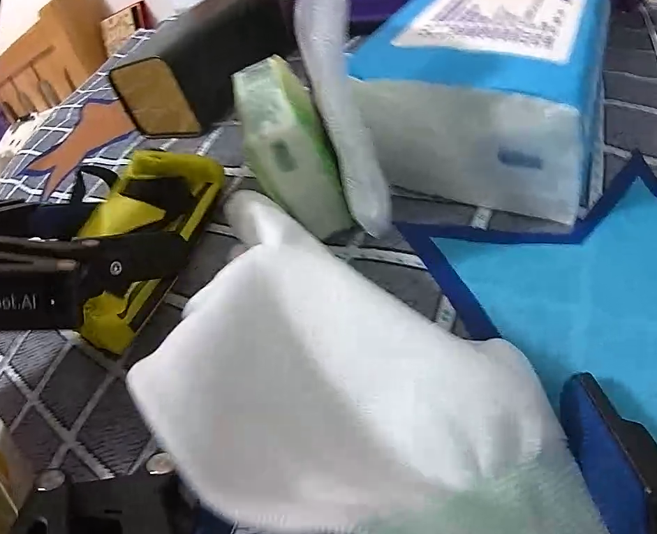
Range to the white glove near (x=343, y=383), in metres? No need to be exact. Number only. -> 0.10
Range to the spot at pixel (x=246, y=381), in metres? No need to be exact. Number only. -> 0.10
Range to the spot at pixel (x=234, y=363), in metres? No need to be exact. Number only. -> 0.10
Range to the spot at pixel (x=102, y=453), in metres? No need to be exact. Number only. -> 0.14
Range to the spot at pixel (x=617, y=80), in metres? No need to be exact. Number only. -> 0.18
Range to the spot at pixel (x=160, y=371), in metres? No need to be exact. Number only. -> 0.10
